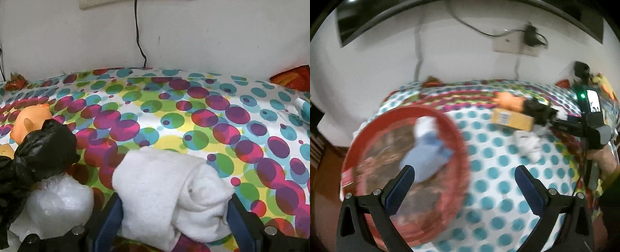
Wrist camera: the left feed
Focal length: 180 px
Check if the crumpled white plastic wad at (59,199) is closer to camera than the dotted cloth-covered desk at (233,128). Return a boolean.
True
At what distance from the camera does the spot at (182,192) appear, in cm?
Depth: 8.8 cm.
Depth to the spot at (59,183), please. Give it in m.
About 0.104 m.
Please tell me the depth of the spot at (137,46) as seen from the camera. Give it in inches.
9.8 in or so.
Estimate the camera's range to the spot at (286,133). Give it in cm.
15.7 cm, roughly.
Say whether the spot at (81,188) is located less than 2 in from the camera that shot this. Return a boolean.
False
